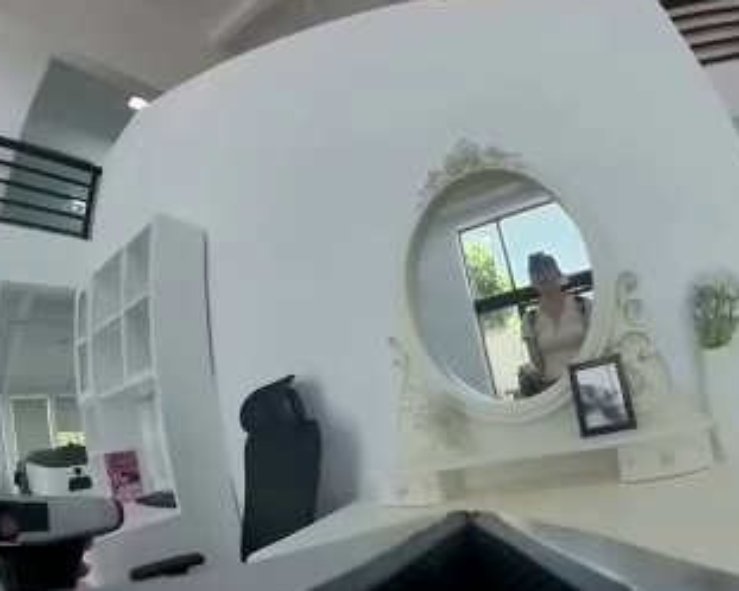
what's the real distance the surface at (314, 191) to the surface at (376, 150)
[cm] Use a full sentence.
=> In the real scene, the surface at (314, 191) and the surface at (376, 150) are separated by 27.3cm, point to point.
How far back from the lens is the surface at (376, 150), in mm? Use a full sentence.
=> From the viewpoint of this photo, the surface at (376, 150) is 1164mm away.
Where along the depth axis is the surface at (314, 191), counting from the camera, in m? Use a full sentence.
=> Along the camera's viewing axis, the surface at (314, 191) is 1.308m out.
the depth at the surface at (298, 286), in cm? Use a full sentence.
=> The surface at (298, 286) sits 127.9cm from the camera.
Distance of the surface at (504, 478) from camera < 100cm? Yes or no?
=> yes
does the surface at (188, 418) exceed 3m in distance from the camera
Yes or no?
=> no
